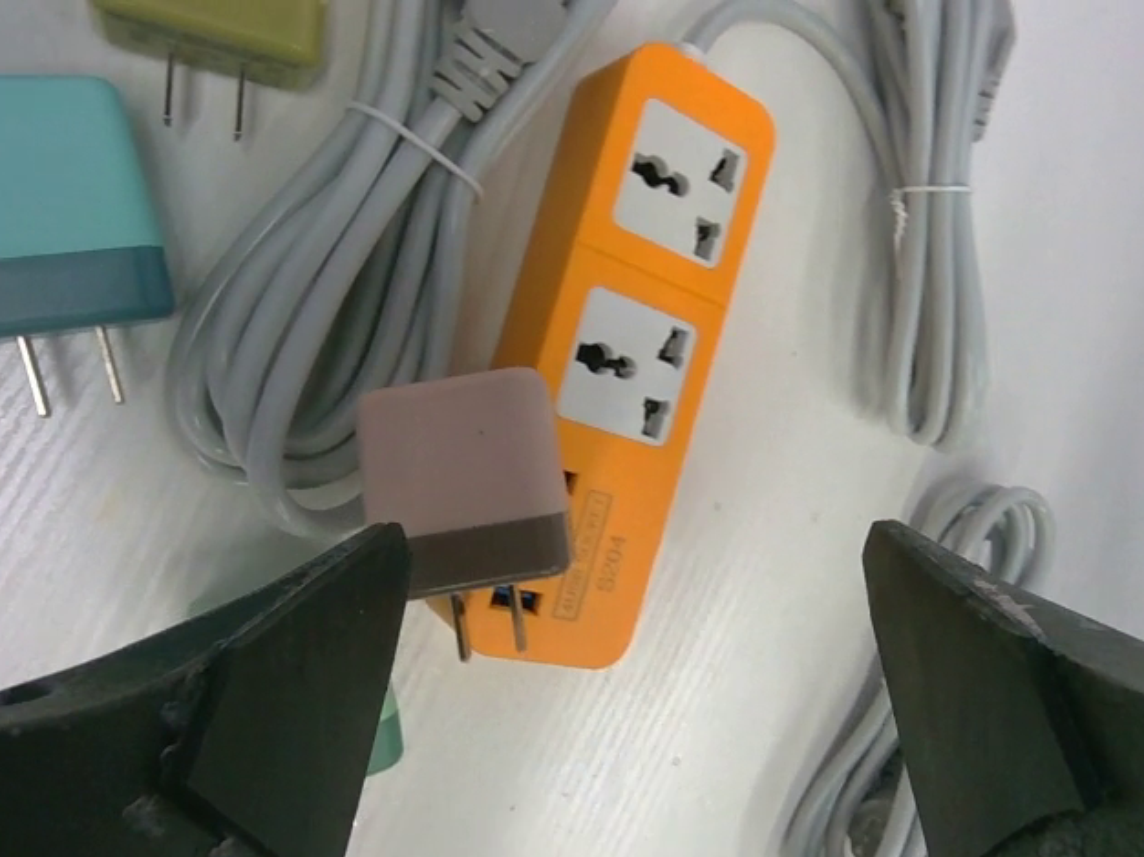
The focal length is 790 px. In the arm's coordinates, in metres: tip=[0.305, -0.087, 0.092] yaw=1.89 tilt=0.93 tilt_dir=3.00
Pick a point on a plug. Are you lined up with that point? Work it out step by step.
Plug: at (17, 229)
Going straight down, the gripper lands at: (587, 522)
Error right in the picture ≈ -0.097 m
Error up in the picture ≈ 0.057 m
Picture right, in the arm's axes = (cos(yaw), sin(yaw)) = (cos(1.89), sin(1.89)) = (-0.314, 0.949)
Picture up, in the arm's axes = (-sin(yaw), cos(yaw)) = (-0.949, -0.314)
Move = error right × picture right + error up × picture up = -0.097 × (-0.314, 0.949) + 0.057 × (-0.949, -0.314) = (-0.024, -0.110) m
New position = tip + move = (0.305, -0.087) + (-0.024, -0.110) = (0.281, -0.197) m
Distance to move = √((-0.024)² + (-0.110)²) = 0.113 m
Lined up (within 0.02 m)? 0.113 ≥ 0.02, so no
